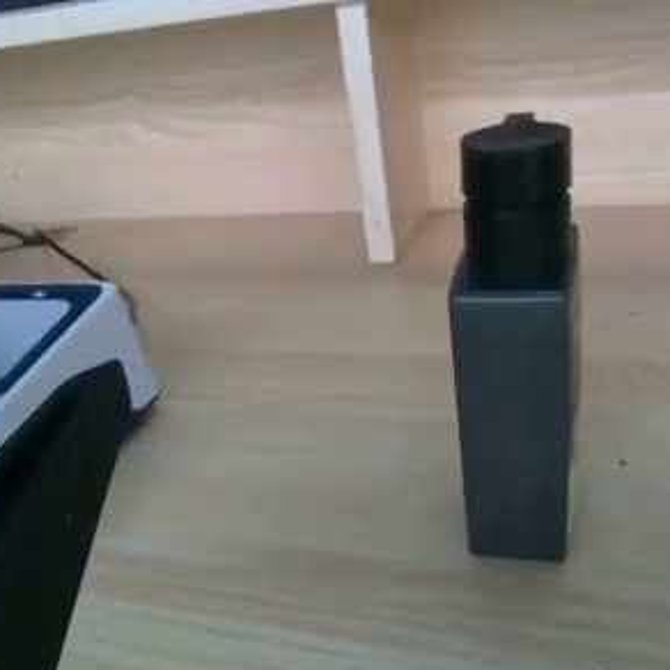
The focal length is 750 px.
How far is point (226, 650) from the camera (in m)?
0.245
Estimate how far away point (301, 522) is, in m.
0.290
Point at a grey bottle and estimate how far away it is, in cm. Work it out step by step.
Position in the image: (512, 393)
Edge pixels: (450, 337), (577, 337)
Apparent size = 577 - 450 = 127 px
Actual size: about 3.5 cm
Depth = focal length * actual size / apparent size = 750 * 3.5 / 127 = 20.7 cm
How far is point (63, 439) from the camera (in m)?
0.098
